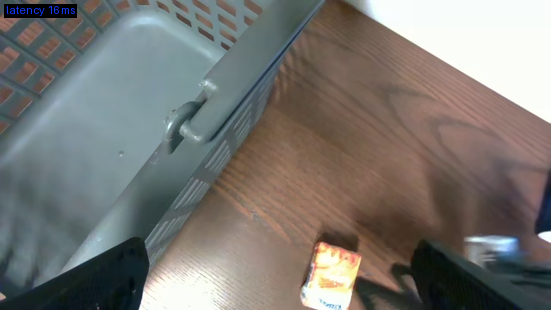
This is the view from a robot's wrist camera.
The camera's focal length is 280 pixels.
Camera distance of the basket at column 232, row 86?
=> Roughly 17 cm
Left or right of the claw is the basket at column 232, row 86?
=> Left
